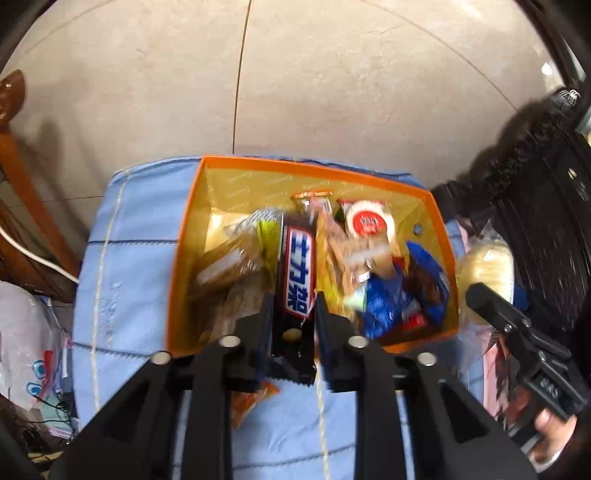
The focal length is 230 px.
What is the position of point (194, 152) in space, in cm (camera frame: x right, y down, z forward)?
(-16.8, -15.5, 34.2)

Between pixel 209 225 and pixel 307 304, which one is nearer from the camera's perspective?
pixel 307 304

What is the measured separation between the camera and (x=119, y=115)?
0.768ft

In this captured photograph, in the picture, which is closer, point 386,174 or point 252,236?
point 252,236

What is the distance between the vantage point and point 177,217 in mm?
319

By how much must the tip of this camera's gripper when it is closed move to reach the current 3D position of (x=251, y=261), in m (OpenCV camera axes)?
(-0.040, -0.017, 0.089)

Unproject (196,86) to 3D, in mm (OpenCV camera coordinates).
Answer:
(-131, -212, 234)

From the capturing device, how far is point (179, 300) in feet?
0.630

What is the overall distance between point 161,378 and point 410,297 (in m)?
0.251

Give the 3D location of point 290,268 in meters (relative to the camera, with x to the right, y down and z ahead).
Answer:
(-0.002, 0.014, 0.130)

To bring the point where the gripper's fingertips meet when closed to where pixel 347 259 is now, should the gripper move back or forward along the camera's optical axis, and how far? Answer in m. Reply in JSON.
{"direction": "forward", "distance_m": 0.105}

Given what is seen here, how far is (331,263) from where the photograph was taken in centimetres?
23.6

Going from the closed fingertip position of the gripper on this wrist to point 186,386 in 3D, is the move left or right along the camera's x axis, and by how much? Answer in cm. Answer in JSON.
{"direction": "left", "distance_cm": 4.1}

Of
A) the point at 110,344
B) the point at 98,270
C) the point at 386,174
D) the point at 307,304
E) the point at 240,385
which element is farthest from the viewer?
the point at 386,174

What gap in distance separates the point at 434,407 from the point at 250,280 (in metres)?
0.191

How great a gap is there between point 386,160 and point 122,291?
19.49 inches

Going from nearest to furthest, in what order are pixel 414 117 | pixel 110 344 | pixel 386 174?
1. pixel 110 344
2. pixel 414 117
3. pixel 386 174

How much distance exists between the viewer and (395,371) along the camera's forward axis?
0.067 m

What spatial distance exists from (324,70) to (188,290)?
12.39 inches

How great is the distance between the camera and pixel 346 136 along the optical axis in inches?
13.42

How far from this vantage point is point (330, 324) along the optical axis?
9.9 centimetres

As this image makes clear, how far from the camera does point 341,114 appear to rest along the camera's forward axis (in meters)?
0.302

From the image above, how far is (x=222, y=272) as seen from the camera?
0.718ft

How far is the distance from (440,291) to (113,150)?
0.545 m

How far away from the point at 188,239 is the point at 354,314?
0.188 metres

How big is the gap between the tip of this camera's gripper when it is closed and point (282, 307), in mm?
12

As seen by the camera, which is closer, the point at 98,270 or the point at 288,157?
the point at 98,270
